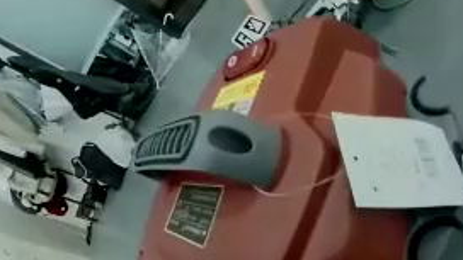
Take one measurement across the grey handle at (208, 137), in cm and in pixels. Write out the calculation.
Actual span ≈ 3.1 cm
Edges: (205, 172), (212, 111)
Span in the image = √((212 − 205)² + (172 − 111)²) = 61 px
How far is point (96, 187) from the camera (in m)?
2.251
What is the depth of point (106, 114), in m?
2.074
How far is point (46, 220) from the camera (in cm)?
223.4
